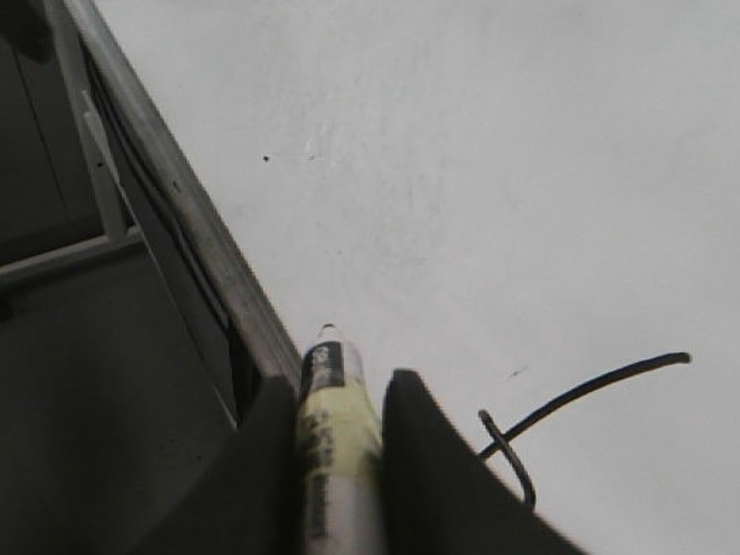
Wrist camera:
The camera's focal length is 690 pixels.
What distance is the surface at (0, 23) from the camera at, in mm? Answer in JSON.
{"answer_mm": 244}
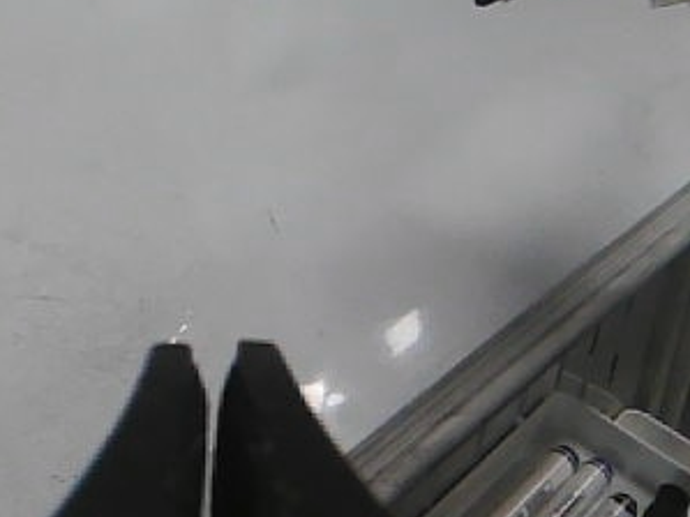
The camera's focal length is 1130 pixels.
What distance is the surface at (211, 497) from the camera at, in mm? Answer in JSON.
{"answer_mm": 111}
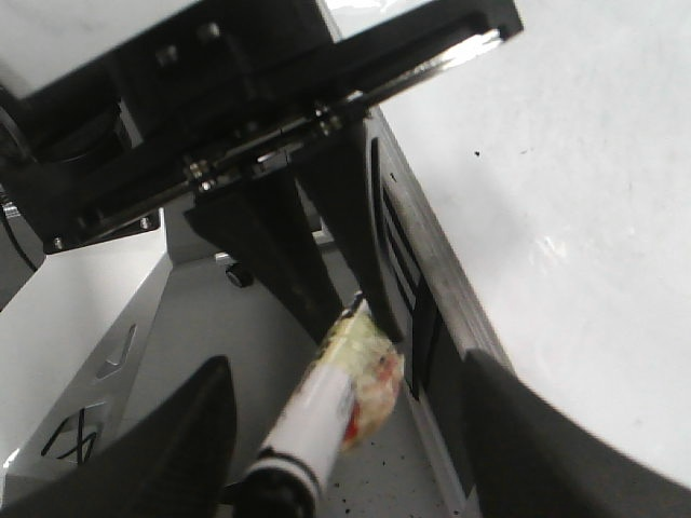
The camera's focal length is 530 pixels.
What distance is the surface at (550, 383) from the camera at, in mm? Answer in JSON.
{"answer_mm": 224}
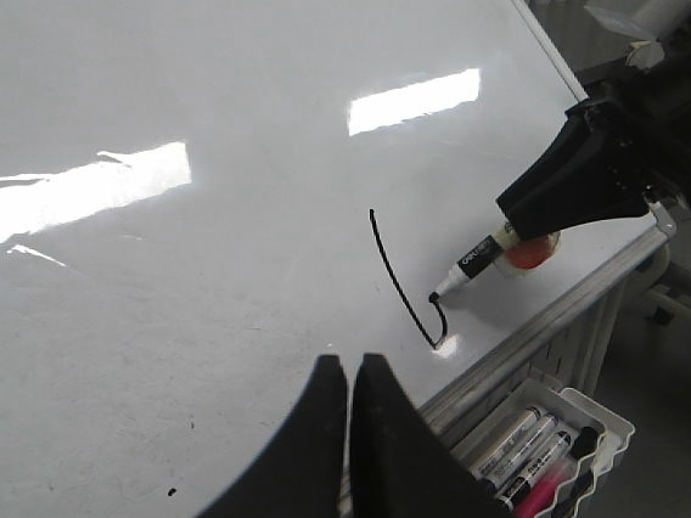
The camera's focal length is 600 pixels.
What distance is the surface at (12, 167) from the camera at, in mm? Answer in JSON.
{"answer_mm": 278}
